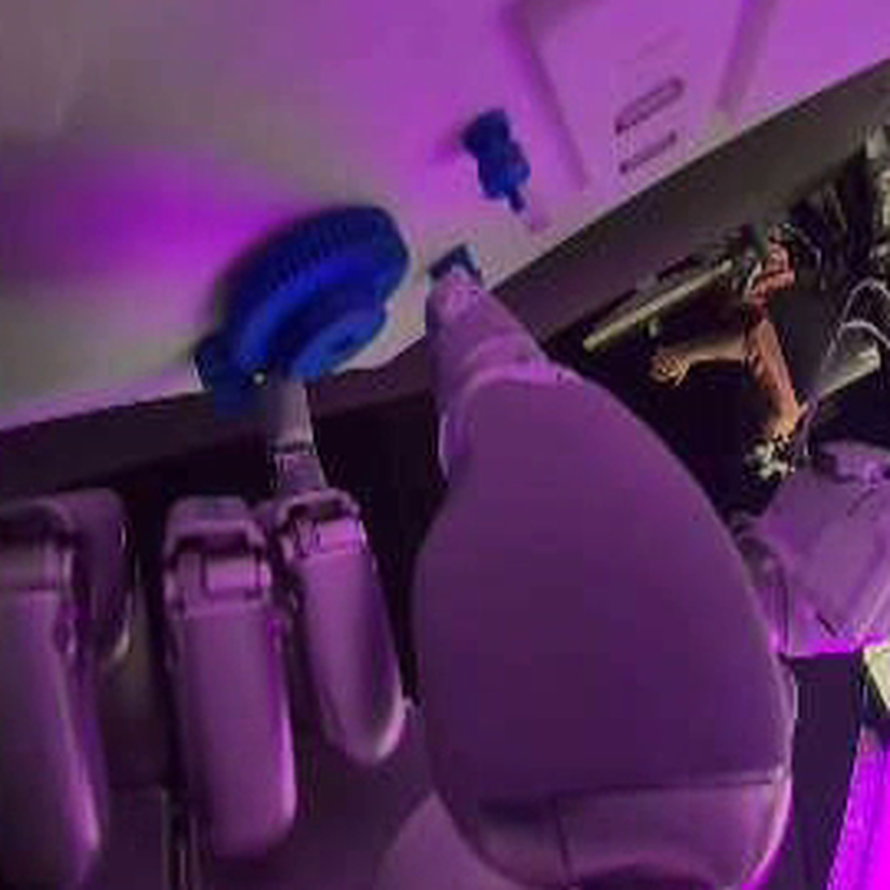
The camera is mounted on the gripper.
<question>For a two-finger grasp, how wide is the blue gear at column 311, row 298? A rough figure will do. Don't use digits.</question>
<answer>Four centimetres.</answer>
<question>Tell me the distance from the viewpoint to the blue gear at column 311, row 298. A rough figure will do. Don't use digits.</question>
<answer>Twelve centimetres.</answer>
